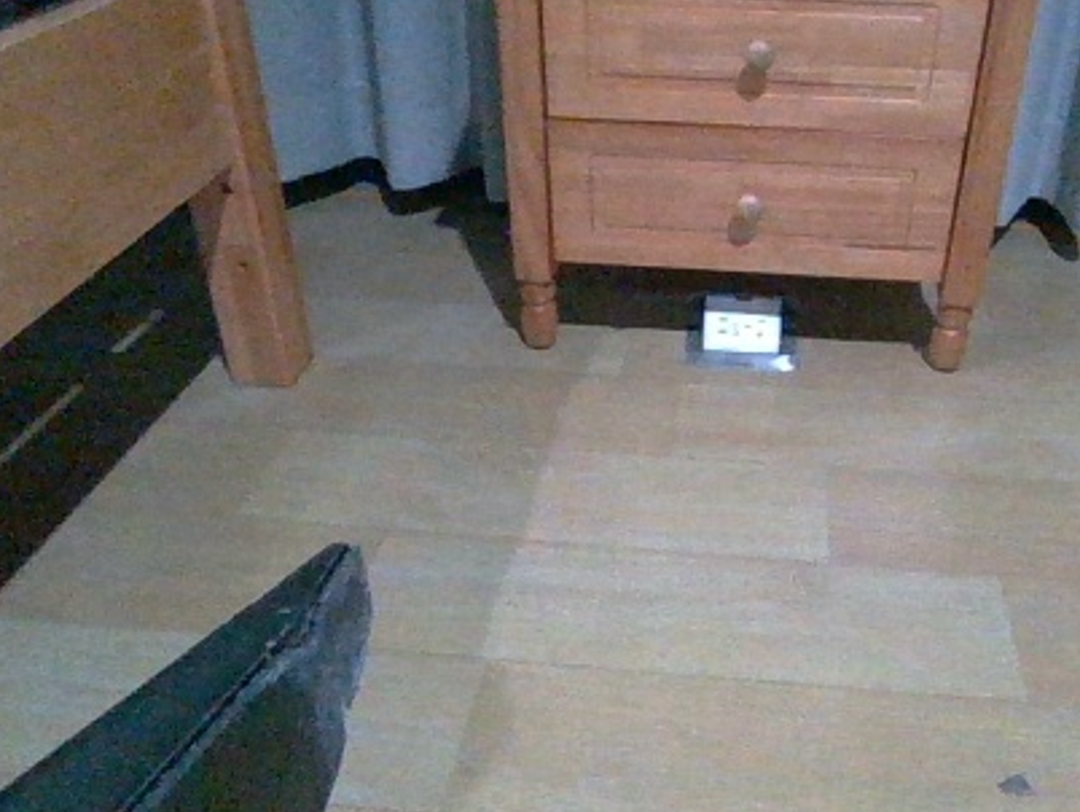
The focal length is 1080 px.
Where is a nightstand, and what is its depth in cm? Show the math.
Position in the image: (769, 9)
Edges: (503, 73), (1019, 86)
Apparent size = sqrt((1019 - 503)**2 + (86 - 73)**2) = 516 px
Physical size ~ 43.6 cm
Distance = focal length * physical size / apparent size = 1080 * 43.6 / 516 = 91.3 cm
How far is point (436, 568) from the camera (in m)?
0.844
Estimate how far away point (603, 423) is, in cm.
101.7
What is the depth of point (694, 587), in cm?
83.3
